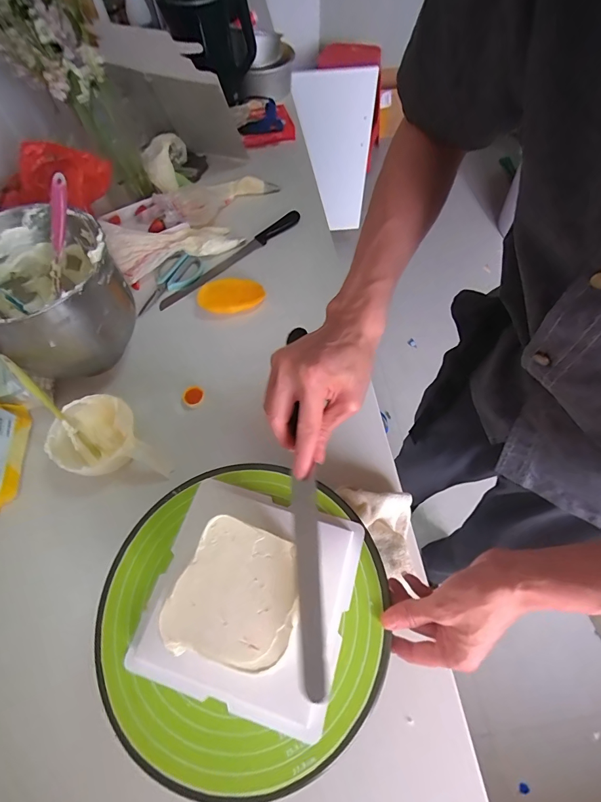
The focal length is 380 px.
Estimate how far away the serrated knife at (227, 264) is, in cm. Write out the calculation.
Edge pixels: (159, 310), (299, 213)
Real size parallel to the image plane ≈ 35.9 cm
Size in pixels = sqrt((299 - 159)^2 + (310 - 213)^2) = 170 px
Distance = focal length * real size / size in pixels = 380 * 35.9 / 170 = 80.2 cm
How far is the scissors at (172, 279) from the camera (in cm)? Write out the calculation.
Edge pixels: (138, 313), (202, 270)
Real size parallel to the image plane ≈ 15.5 cm
Size in pixels = sqrt((202 - 138)^2 + (313 - 270)^2) = 77 px
Distance = focal length * real size / size in pixels = 380 * 15.5 / 77 = 76.5 cm
